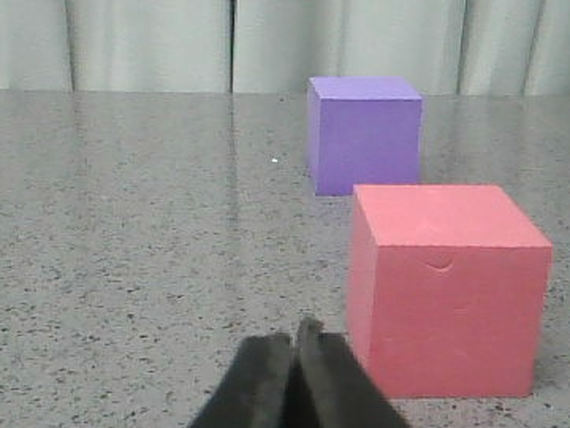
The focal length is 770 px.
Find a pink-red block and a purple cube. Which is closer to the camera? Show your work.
Pink-red block: at (450, 263), depth ~ 26.0 cm
Purple cube: at (364, 121), depth ~ 45.6 cm
Compare the depths: 26.0 < 45.6
Closer: pink-red block
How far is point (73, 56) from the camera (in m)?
0.706
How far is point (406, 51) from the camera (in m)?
0.708
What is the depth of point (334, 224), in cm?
42.8
